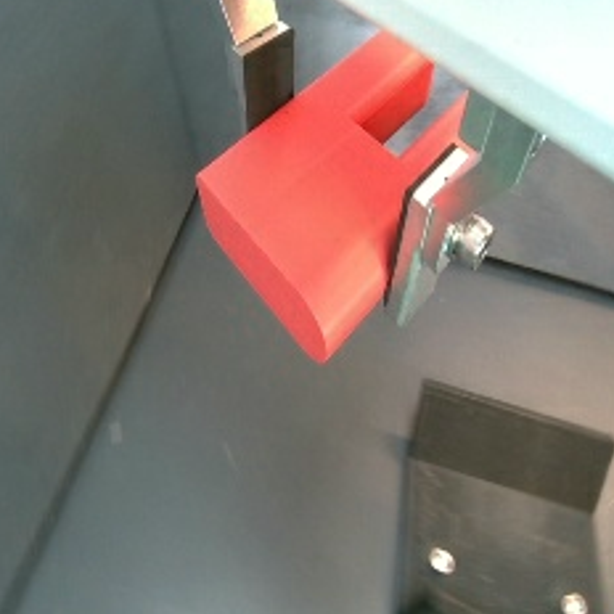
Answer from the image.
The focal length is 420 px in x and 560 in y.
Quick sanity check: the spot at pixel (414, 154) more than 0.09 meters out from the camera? Yes
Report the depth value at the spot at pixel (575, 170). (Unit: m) 0.335 meters
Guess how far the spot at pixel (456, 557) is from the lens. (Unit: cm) 24.7 centimeters
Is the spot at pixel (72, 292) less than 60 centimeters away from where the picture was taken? Yes
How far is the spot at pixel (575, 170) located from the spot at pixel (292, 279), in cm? 31.4 centimeters
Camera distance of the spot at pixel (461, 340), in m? 0.324 meters
